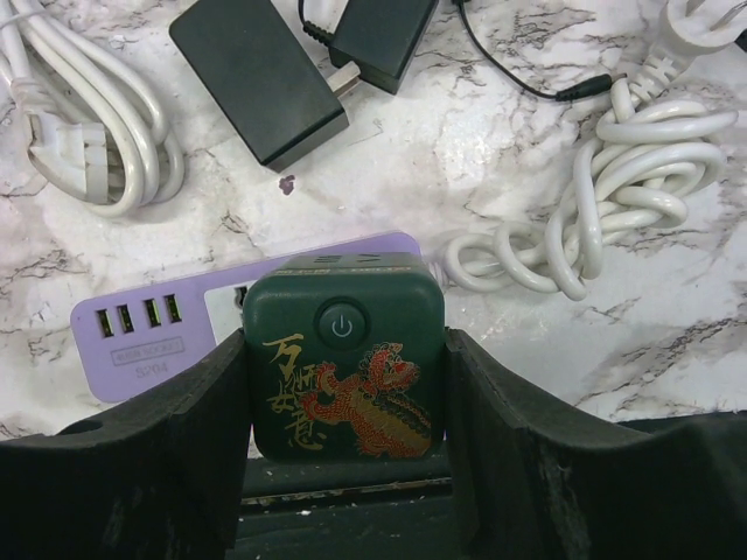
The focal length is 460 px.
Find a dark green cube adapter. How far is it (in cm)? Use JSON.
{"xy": [346, 338], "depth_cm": 12.2}
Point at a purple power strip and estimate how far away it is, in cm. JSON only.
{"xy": [125, 362], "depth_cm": 23.0}
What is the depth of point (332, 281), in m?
0.123
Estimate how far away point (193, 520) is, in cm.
9.2
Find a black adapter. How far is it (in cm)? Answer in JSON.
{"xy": [252, 64], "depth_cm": 19.1}
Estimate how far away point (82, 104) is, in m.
0.204
